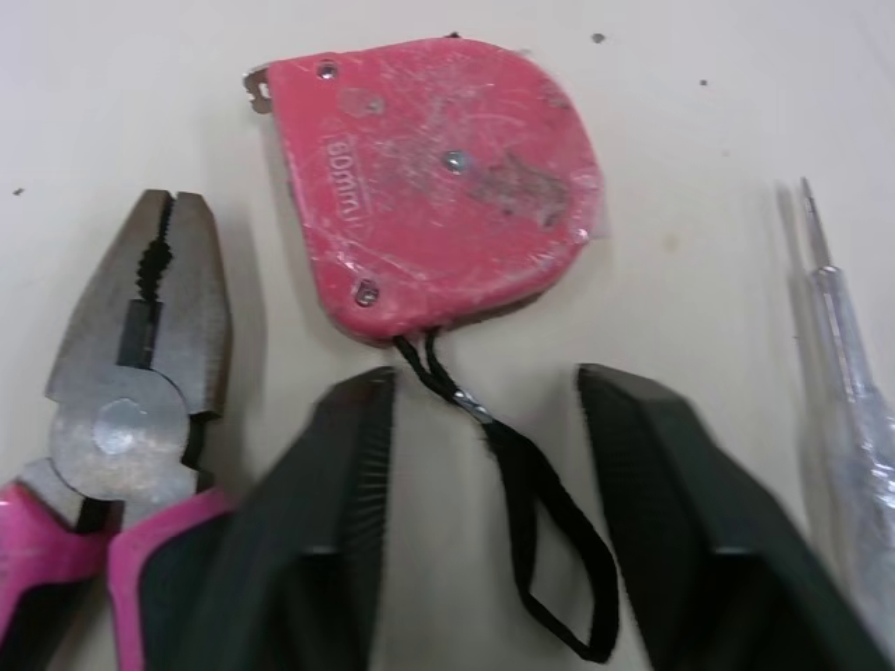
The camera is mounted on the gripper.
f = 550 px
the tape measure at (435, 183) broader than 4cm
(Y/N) Y.
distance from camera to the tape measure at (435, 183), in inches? Approximately 4.3in.
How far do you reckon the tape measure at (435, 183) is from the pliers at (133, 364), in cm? Approximately 6.3cm.
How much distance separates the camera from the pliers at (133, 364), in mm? Approximately 89mm.
